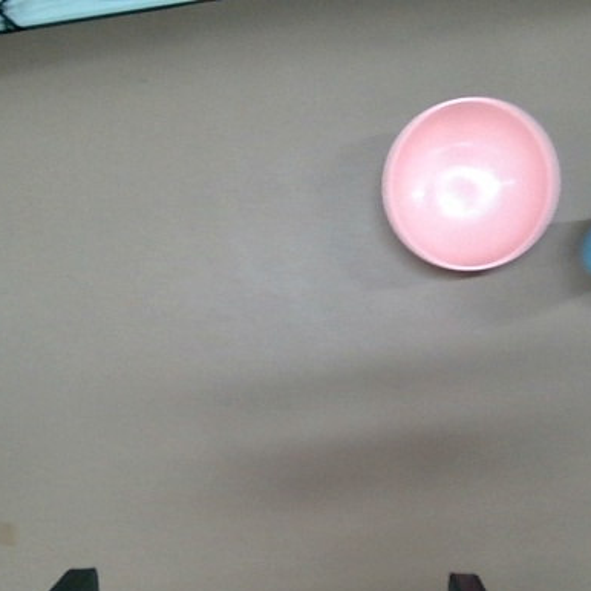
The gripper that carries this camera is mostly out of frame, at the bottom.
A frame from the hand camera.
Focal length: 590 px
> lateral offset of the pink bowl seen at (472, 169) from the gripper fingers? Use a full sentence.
The left-right offset of the pink bowl with respect to the end effector is 0.147 m to the right.
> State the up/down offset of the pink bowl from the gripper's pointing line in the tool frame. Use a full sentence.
In the gripper's frame, the pink bowl's up/down displacement from the approach line is 0.191 m up.
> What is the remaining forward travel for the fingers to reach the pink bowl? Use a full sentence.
For the fingertips to be even with the pink bowl, the arm must advance 0.367 m.
